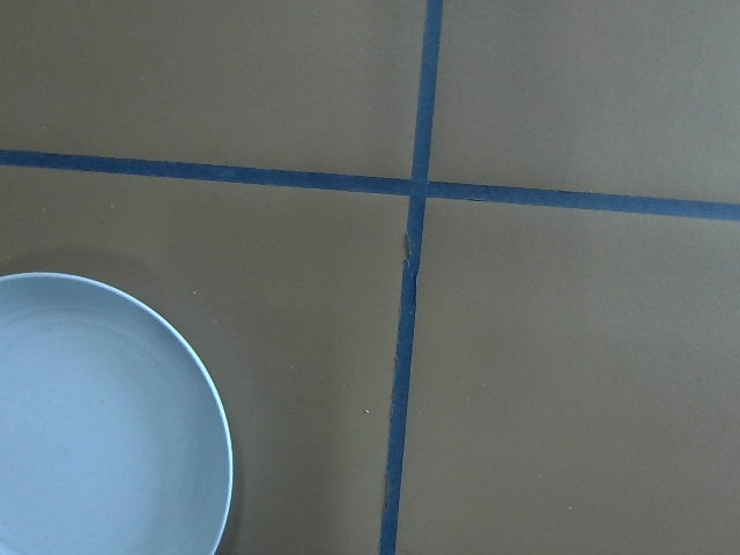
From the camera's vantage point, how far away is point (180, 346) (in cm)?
32.0

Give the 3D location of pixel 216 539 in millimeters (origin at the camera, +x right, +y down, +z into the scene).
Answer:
(-92, 156, 316)

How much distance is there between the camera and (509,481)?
331 millimetres

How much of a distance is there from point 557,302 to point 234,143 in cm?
22.4

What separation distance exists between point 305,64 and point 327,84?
0.019 meters

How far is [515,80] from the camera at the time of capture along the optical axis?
0.327 metres

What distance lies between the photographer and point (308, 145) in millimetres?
333

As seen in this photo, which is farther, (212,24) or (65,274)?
(212,24)

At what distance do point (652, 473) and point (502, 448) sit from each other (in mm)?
93

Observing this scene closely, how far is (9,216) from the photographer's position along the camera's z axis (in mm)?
343

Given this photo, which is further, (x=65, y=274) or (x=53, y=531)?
(x=53, y=531)

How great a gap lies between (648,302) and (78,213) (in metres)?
0.361

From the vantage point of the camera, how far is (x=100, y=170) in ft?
1.114

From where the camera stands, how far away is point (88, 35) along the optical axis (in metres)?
0.339

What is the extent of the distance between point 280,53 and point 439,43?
99 millimetres

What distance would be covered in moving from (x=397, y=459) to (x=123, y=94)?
288mm

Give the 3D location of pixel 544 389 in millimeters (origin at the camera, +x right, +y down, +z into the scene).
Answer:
(106, 70, 329)

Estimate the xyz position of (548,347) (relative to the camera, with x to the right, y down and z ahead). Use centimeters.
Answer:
(10.9, 4.4, 32.9)

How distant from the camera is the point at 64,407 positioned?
33.8 cm

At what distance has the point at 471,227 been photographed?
0.330 m
